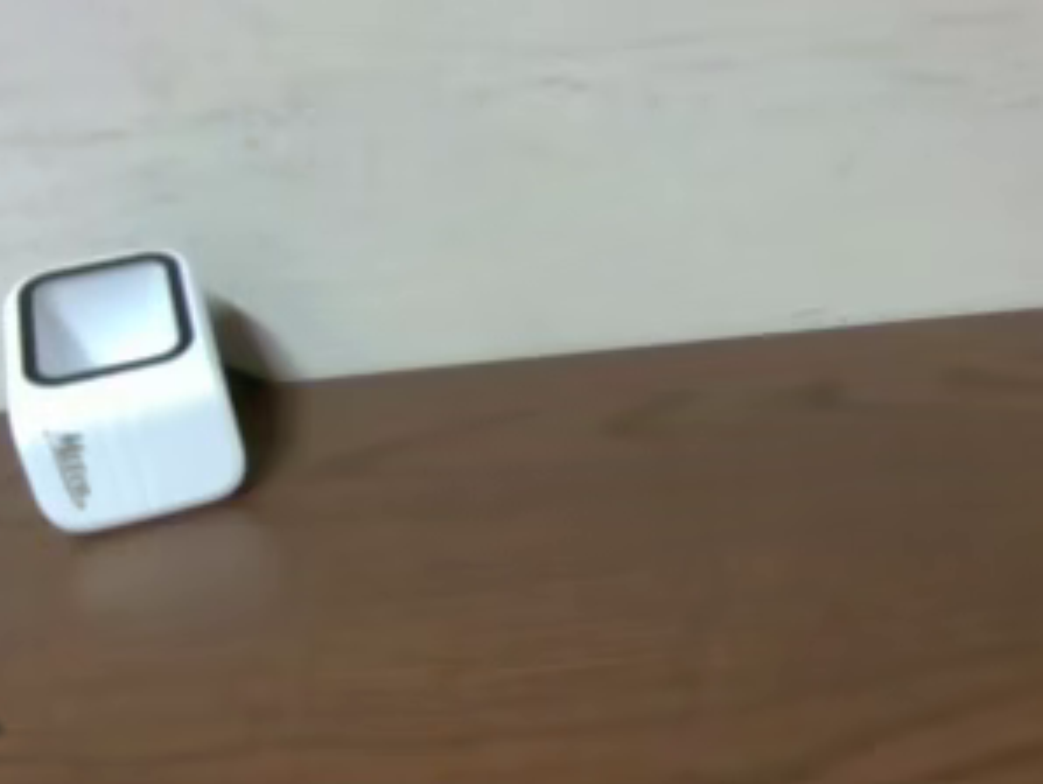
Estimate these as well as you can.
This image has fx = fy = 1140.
Operator: How far into the scene is the scanner, counting from the camera?
Options: 46.8 cm | 75.8 cm
Robot: 46.8 cm
Operator: Ignore everything else; how wide is the scanner?
Options: 74.7 cm | 17.8 cm | 36.4 cm | 8.7 cm
Robot: 8.7 cm
